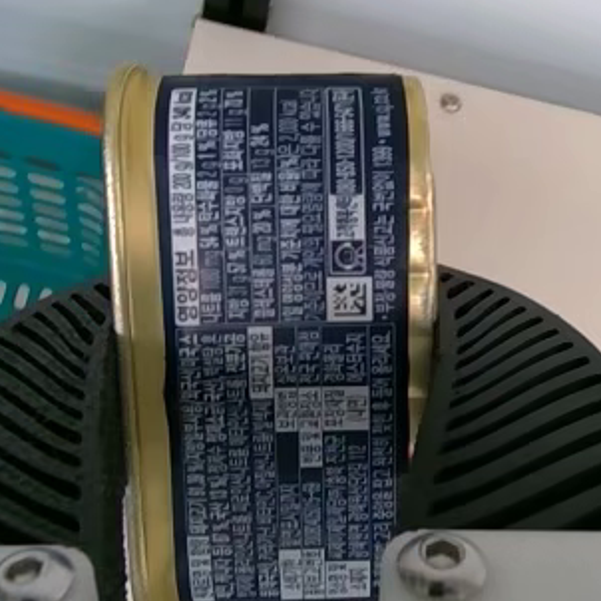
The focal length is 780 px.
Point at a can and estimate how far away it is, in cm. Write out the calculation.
Pixel: (273, 198)
Endpoints: (117, 347), (433, 328)
Apparent size = sqrt((433 - 117)^2 + (347 - 328)^2) = 317 px
Real size ≈ 4.6 cm
Depth = focal length * real size / apparent size = 780 * 4.6 / 317 = 11.3 cm
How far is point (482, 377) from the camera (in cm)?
10.4
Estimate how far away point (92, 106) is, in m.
0.675
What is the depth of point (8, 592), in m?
0.065
